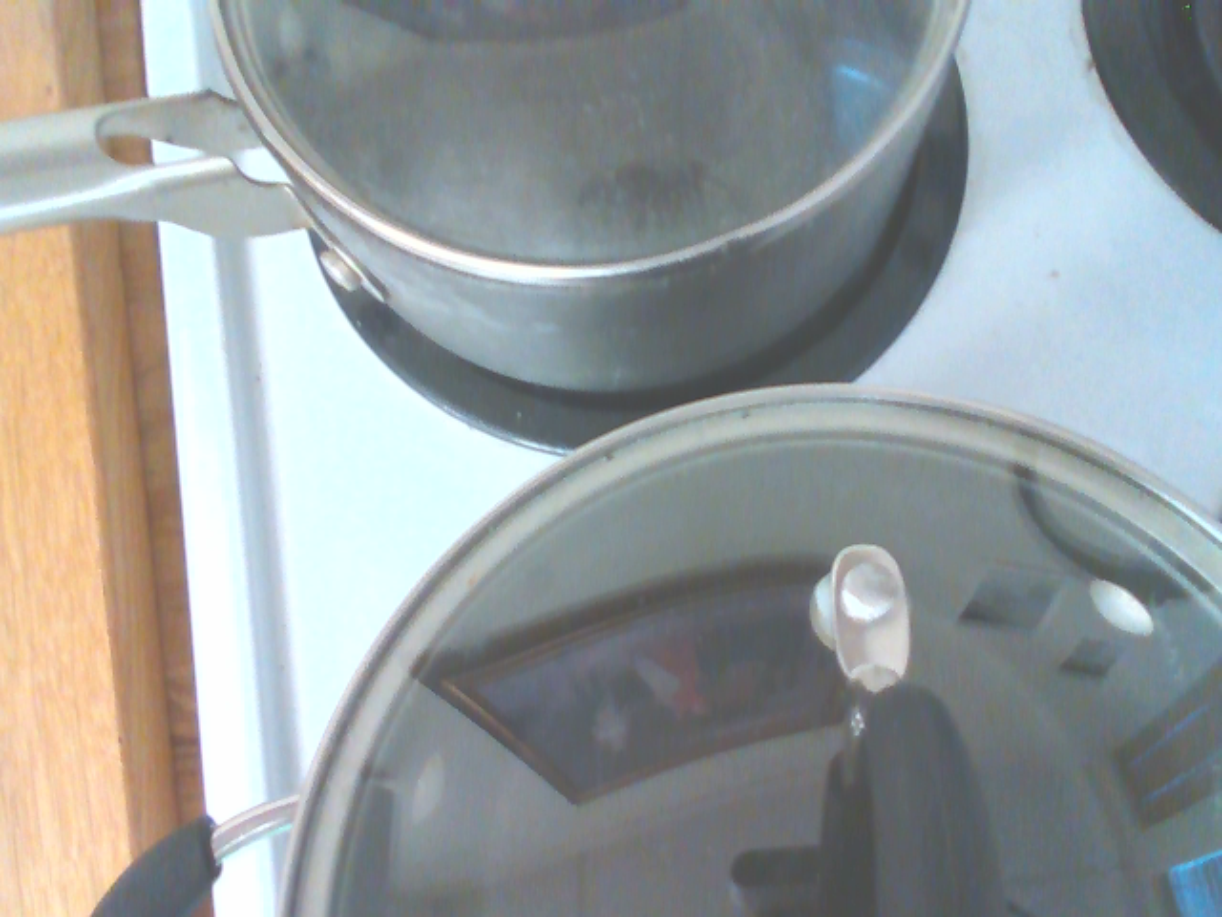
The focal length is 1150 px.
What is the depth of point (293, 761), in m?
0.310
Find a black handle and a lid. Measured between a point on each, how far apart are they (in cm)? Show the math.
Black handle: pixel (167, 883), depth ≈ 19.5 cm
Lid: pixel (592, 132), depth ≈ 26.0 cm
Difference across the image ≈ 15.9 cm
Depth difference = 26.0 - 19.5 = 6.5 cm
Total distance = √(difference across the image² + depth difference²) = √(15.9² + 6.5²) = 17.2 cm
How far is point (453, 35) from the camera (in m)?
0.266
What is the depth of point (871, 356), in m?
0.328
